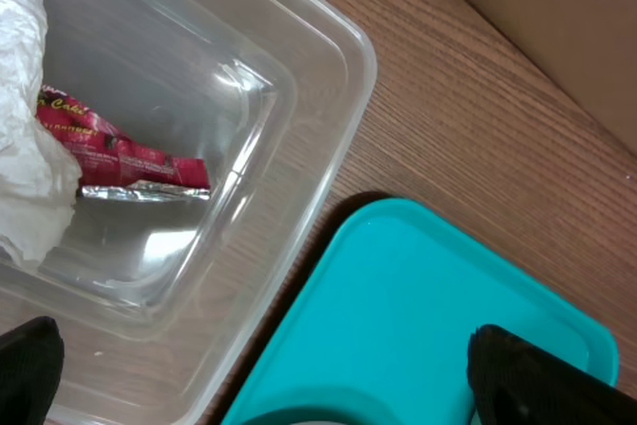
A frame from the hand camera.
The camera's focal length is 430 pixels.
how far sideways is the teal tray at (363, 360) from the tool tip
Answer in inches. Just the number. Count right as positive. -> 2.8
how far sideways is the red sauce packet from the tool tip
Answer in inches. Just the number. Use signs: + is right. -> -2.7
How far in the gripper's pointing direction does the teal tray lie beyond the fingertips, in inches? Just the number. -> 6.0
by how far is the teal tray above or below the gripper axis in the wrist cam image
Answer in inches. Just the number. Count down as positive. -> 6.9
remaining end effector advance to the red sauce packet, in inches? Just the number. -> 5.1
